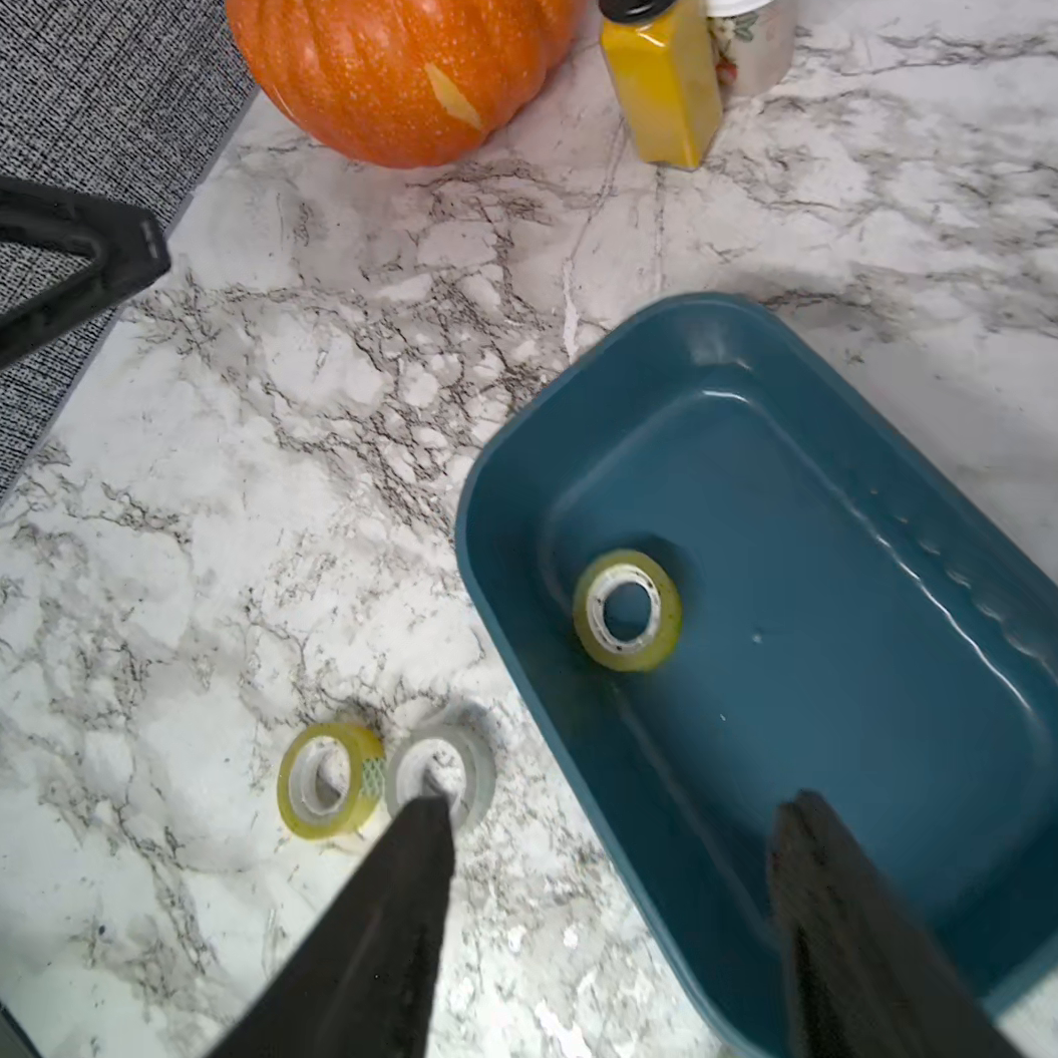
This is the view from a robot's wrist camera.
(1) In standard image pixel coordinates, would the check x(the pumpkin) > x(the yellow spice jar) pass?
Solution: no
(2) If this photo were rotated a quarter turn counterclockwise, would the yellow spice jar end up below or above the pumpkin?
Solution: above
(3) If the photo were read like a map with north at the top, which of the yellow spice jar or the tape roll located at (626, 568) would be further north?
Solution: the yellow spice jar
